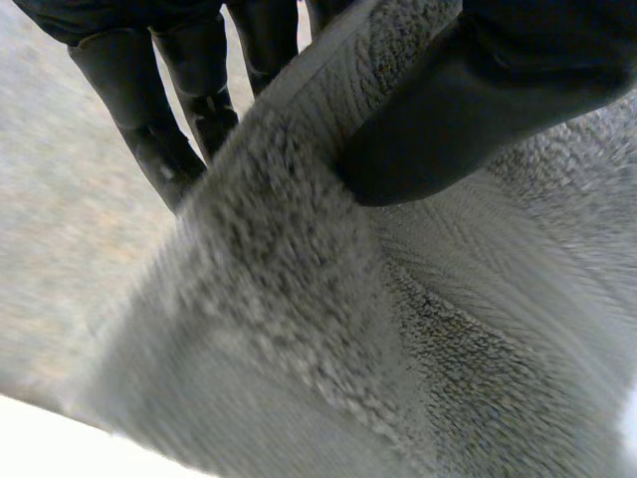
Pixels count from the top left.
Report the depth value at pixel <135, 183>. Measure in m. About 0.634 m
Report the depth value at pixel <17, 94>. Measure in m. About 0.552 m
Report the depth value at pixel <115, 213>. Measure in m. About 0.625 m
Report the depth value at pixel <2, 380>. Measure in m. About 0.575 m
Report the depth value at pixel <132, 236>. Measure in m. About 0.639 m
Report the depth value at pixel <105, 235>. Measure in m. About 0.620 m
